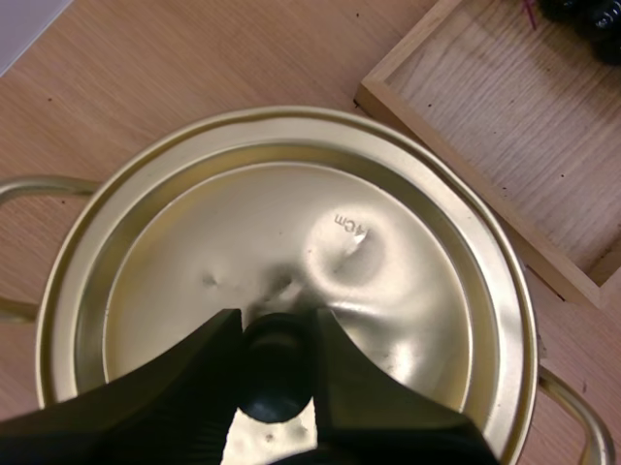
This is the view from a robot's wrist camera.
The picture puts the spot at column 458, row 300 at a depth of 13.5 centimetres.
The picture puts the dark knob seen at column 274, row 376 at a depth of 11.1 centimetres.
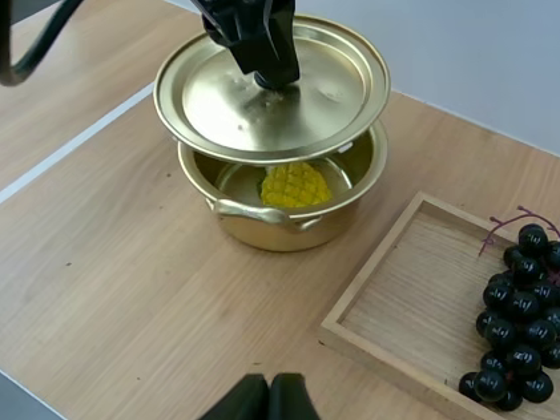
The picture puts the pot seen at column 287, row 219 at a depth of 35.6 centimetres.
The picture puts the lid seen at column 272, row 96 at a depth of 38.1 centimetres.
